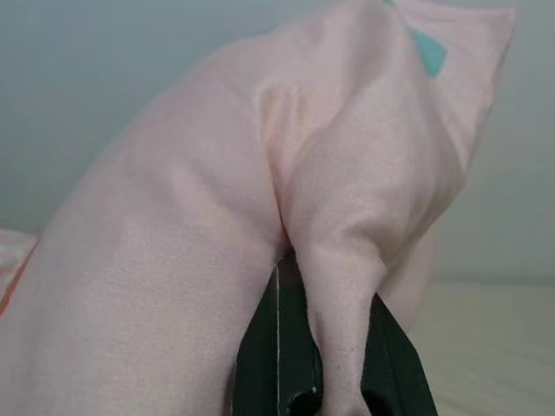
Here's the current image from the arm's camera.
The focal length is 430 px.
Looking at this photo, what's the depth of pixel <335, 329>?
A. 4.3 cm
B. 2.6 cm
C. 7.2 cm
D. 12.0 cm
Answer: C. 7.2 cm
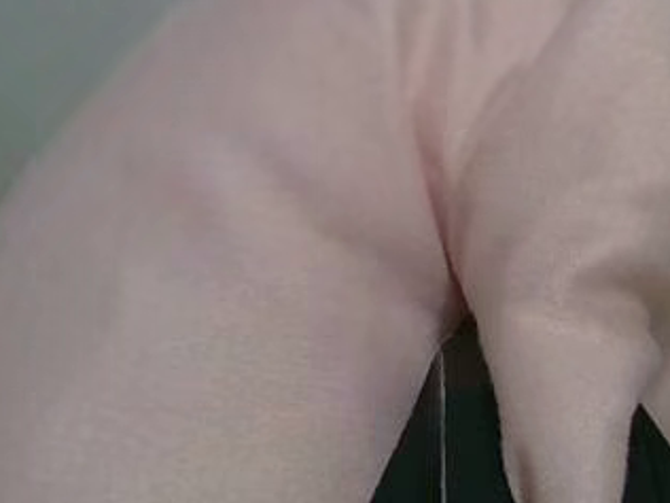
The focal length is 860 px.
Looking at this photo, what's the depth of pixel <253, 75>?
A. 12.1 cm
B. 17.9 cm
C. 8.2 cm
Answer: A. 12.1 cm
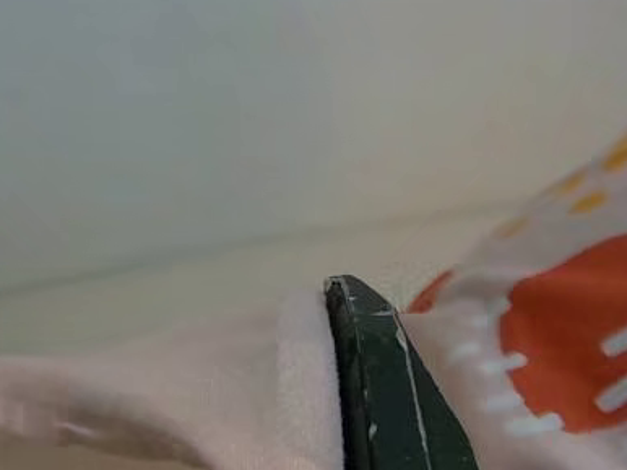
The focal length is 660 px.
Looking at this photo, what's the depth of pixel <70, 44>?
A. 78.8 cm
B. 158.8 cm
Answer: A. 78.8 cm
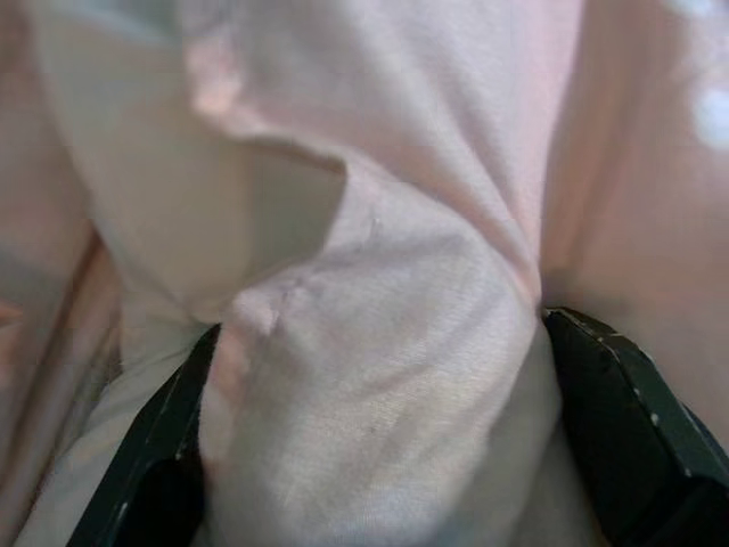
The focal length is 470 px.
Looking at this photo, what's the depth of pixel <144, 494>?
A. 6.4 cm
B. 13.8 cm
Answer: A. 6.4 cm
